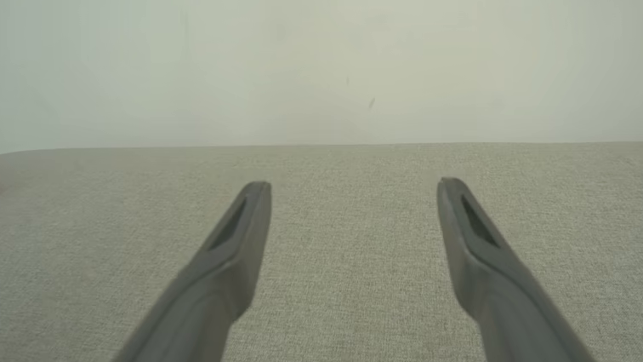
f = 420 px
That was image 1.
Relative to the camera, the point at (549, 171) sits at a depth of 0.360 m.
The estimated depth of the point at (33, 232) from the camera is 0.377 m.
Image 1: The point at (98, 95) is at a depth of 0.744 m.
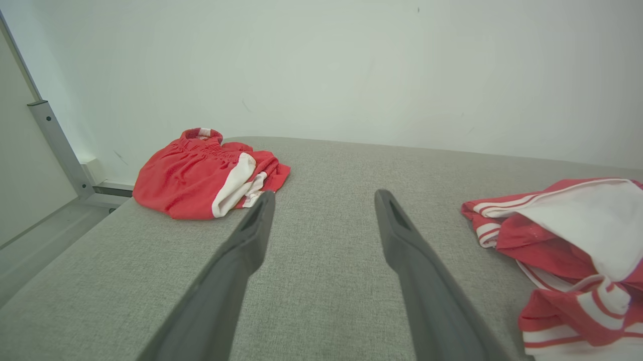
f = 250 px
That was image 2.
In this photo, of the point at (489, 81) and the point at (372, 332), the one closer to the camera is the point at (372, 332).
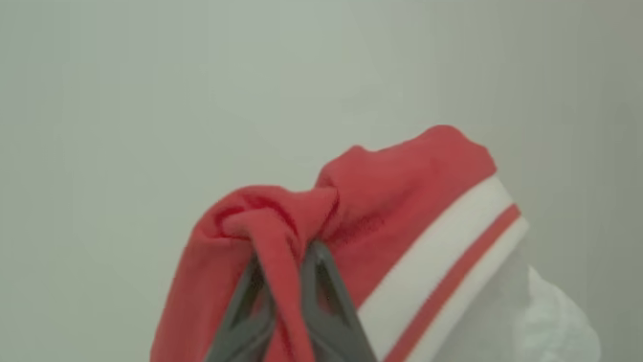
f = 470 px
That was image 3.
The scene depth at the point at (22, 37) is 0.376 m.
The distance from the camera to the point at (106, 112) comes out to 0.408 m.
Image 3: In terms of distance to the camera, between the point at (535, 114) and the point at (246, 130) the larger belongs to the point at (535, 114).
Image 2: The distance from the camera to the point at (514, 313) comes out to 0.191 m.
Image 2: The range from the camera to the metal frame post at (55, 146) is 0.639 m.
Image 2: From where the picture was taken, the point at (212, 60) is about 0.602 m away.
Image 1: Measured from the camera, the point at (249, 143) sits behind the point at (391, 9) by 0.149 m.
